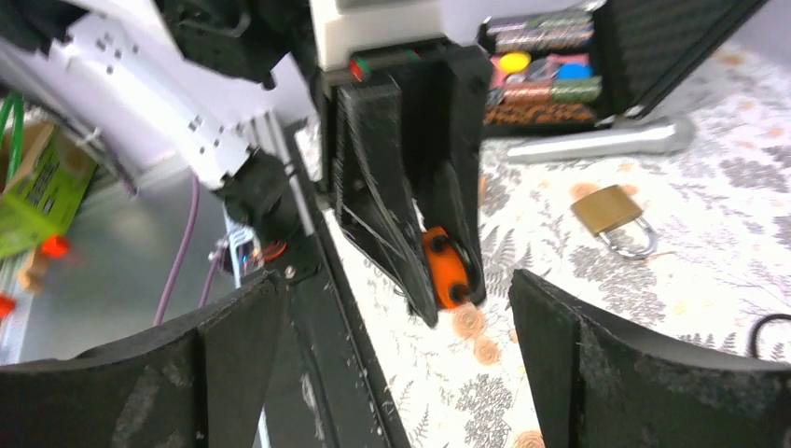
- Is the breadth of the small brass padlock smaller than 3.6 inches? Answer yes or no.
- Yes
- How long is the small brass padlock from one end to the other? A rough figure will do. Reply in plain English.
- 4 inches end to end.
